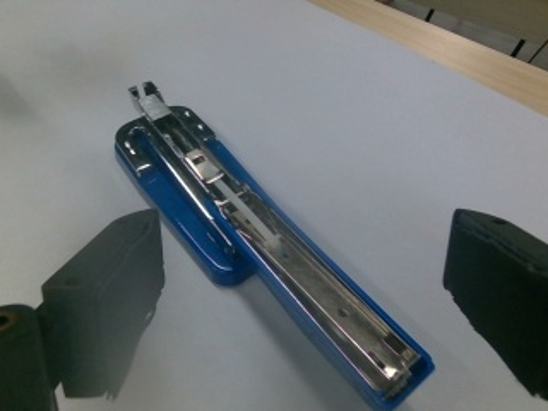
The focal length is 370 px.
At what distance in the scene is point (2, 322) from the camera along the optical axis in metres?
0.061

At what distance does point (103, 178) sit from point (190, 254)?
0.272 feet

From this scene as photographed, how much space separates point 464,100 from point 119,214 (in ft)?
0.831

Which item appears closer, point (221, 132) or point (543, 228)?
point (543, 228)

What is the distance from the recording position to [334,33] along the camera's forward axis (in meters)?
0.349

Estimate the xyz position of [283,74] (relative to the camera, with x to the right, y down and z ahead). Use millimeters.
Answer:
(8, -107, 304)

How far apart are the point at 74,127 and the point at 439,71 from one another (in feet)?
0.934

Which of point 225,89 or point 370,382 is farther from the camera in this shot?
point 225,89

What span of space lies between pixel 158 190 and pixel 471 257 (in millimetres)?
165

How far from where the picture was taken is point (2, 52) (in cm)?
33.4

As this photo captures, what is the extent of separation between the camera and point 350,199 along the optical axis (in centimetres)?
21.6

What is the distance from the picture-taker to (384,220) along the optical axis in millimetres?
206

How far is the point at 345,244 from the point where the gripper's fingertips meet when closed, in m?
0.090

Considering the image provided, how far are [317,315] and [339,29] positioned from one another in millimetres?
303

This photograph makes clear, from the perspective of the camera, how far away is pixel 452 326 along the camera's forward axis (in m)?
0.167

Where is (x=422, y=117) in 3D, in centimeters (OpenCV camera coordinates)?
(10.5, -6.3, 26.4)

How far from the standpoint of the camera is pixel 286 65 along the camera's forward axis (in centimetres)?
31.1

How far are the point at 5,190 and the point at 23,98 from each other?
10.4 centimetres

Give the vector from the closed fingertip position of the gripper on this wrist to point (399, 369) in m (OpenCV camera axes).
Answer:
(0.032, 0.045, 0.004)

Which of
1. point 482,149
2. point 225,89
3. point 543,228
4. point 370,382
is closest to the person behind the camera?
point 370,382

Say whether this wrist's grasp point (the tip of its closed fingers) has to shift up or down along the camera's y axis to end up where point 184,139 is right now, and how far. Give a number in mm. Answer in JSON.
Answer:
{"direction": "up", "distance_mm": 42}

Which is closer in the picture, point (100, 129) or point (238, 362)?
point (238, 362)

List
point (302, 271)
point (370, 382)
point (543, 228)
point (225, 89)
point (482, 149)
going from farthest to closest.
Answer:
point (225, 89), point (482, 149), point (543, 228), point (302, 271), point (370, 382)

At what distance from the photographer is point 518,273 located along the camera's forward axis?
0.235 feet

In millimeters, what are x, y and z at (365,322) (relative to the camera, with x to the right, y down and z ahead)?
(32, 40, 129)

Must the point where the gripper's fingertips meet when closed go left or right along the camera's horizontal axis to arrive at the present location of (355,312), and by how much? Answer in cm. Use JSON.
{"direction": "right", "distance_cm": 2.1}

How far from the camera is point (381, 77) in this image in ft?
0.976
